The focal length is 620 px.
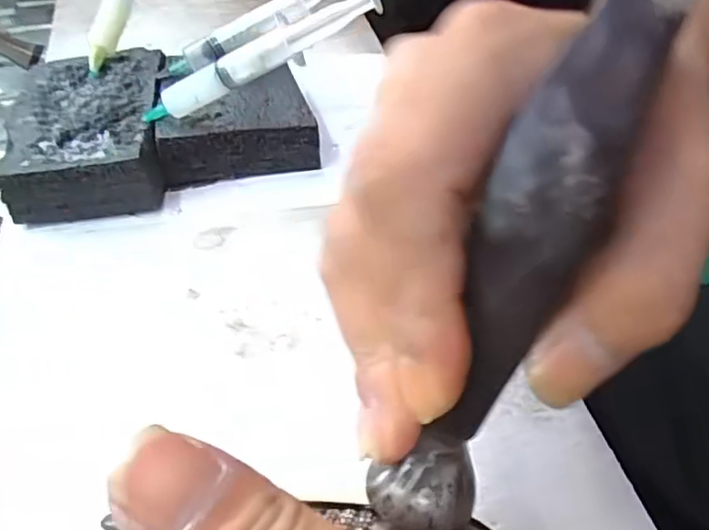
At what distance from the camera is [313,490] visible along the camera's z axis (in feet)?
0.841

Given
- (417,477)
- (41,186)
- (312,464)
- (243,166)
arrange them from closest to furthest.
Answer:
1. (417,477)
2. (312,464)
3. (41,186)
4. (243,166)

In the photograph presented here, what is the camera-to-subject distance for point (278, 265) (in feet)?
1.051

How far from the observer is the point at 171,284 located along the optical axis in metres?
0.312

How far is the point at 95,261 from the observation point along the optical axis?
1.077 feet

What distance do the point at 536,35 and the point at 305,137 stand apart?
0.236 meters

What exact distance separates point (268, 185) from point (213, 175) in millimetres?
32

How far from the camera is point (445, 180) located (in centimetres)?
11.5

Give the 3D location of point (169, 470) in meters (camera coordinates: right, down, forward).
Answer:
(-0.032, 0.036, 0.111)

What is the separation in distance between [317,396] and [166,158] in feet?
0.543

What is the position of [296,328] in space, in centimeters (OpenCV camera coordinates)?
(-2.7, 3.0, 29.2)

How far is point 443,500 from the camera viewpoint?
145 mm

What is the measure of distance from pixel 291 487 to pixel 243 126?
19.7 cm

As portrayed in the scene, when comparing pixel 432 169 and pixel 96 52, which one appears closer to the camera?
pixel 432 169

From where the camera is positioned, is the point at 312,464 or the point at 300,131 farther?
the point at 300,131

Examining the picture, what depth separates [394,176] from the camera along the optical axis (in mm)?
116

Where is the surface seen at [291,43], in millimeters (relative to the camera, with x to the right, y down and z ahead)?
(-31, -112, 315)

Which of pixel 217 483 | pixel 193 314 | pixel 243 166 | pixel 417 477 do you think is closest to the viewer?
pixel 217 483

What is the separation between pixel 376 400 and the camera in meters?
0.146

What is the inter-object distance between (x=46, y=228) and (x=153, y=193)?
0.059 meters

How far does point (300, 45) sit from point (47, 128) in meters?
0.151

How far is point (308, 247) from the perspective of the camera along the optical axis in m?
0.328
